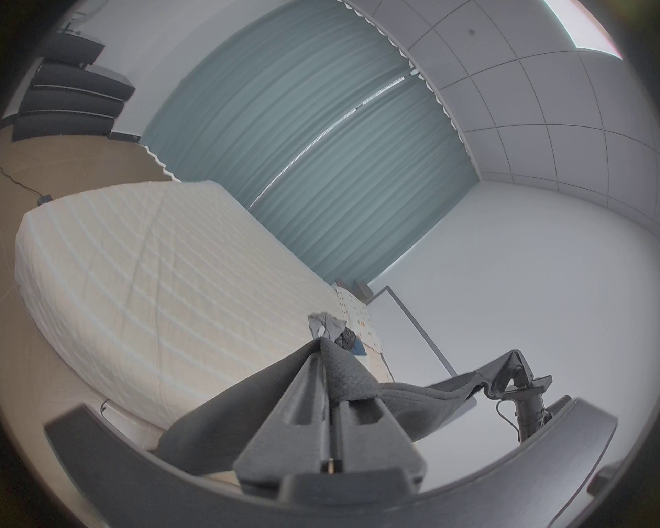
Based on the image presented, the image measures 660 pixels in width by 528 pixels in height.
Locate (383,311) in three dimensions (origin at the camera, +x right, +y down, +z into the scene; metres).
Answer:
(0.571, 0.502, 1.784)

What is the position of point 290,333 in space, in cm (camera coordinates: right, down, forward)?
(-17.6, 32.2, 77.1)

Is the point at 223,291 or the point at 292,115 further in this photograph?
the point at 292,115

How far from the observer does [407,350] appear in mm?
1311

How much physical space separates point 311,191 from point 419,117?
152.7cm

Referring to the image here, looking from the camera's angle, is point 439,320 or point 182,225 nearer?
point 182,225

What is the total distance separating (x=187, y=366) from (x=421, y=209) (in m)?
2.435

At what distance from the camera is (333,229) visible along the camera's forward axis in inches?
76.88

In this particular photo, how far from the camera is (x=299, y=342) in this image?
77.2 cm

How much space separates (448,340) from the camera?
1131 millimetres

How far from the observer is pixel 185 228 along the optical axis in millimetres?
633

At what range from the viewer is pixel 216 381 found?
35.7 cm

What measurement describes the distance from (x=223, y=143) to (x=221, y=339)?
1.849m

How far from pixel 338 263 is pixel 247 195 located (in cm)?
126.9

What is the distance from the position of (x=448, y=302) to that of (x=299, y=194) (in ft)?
5.720

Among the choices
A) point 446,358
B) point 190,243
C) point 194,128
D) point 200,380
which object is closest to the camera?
point 200,380

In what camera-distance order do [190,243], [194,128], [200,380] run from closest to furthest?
[200,380], [190,243], [194,128]

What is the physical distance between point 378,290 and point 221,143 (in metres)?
2.374

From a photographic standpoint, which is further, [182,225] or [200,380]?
[182,225]

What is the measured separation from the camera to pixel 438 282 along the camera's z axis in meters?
1.558

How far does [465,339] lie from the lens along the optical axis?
1.035m

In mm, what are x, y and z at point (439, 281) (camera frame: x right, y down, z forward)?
(1080, 169, 1563)

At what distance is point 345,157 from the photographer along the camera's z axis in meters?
1.646
